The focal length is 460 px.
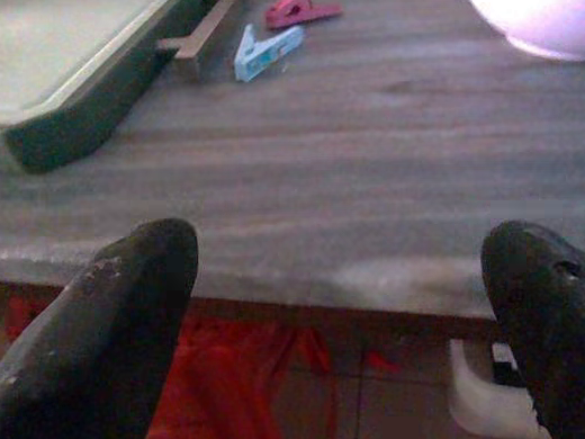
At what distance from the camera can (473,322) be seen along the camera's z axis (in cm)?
11.8

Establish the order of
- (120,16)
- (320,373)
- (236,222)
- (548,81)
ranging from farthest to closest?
(320,373) > (120,16) > (548,81) > (236,222)

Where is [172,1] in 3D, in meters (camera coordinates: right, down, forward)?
(-0.067, -0.122, 0.258)

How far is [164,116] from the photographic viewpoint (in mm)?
206

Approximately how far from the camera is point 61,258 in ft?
0.475

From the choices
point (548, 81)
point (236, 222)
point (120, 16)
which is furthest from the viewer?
point (120, 16)

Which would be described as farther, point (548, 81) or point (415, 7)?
point (415, 7)

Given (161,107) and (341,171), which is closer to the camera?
(341,171)

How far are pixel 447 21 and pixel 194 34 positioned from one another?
13.4cm

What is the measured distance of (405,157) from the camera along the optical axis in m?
0.163

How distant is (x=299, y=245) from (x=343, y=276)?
18mm

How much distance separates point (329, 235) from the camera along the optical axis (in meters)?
0.141

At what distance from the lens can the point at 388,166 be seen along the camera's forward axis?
161 millimetres

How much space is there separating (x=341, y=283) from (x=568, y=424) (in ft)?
0.225

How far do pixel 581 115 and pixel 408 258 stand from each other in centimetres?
9.8

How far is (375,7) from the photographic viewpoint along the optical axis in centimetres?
27.0

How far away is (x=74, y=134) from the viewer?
7.27 inches

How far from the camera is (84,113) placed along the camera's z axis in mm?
187

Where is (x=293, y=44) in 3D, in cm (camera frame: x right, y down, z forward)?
(0.0, -9.1, 23.8)

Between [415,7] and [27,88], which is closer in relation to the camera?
[27,88]

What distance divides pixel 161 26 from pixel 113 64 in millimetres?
49

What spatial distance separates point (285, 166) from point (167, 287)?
91mm

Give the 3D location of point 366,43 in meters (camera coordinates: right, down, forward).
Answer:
(0.038, -0.091, 0.235)
